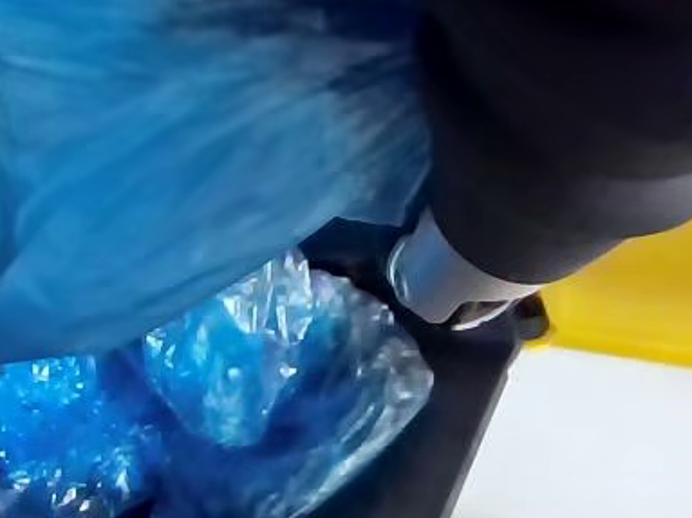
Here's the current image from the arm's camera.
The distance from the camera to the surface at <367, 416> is 0.367 metres.
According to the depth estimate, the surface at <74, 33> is 0.104 metres from the camera.
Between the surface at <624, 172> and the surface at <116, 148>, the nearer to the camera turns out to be the surface at <624, 172>.
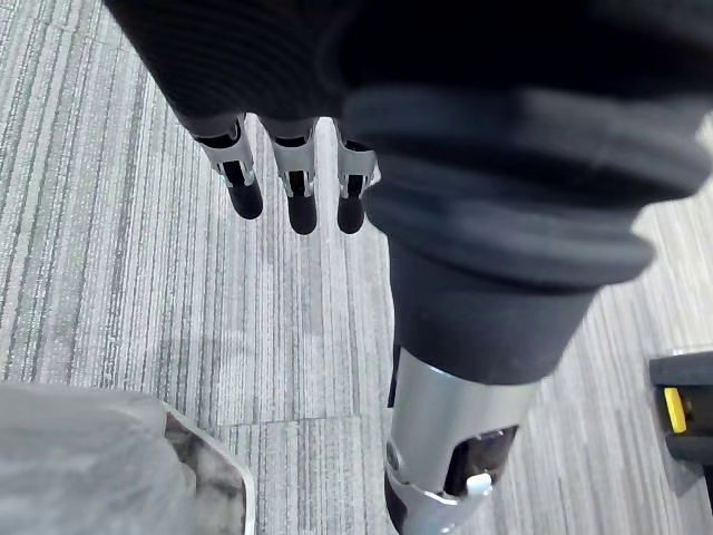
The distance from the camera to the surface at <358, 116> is 0.063 metres.
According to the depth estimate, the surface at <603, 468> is 0.674 metres from the camera.
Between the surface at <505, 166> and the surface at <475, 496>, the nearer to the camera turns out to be the surface at <505, 166>.
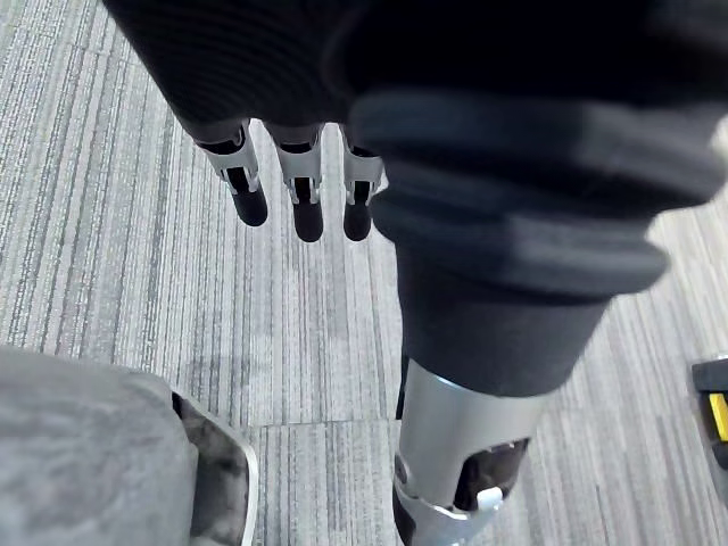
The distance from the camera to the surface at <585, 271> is 0.055 metres.
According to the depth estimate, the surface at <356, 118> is 0.064 metres from the camera.
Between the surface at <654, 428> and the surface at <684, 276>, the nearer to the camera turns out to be the surface at <654, 428>.
